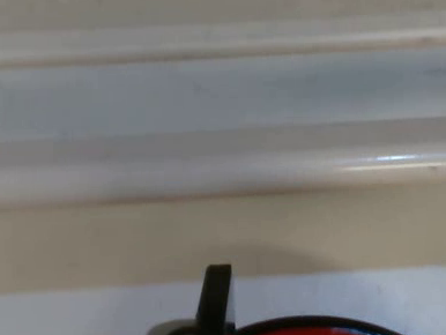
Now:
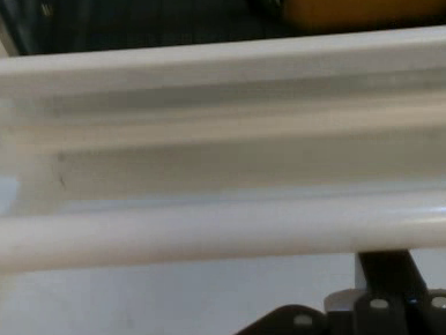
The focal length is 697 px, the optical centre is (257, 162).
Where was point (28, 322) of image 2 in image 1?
out of view
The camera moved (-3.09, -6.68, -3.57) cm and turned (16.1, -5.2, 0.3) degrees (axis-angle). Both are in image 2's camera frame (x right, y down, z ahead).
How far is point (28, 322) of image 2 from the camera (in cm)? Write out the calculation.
Same point in image 1: out of view, so can't triangulate
Depth by eye ≈ 41.5 cm
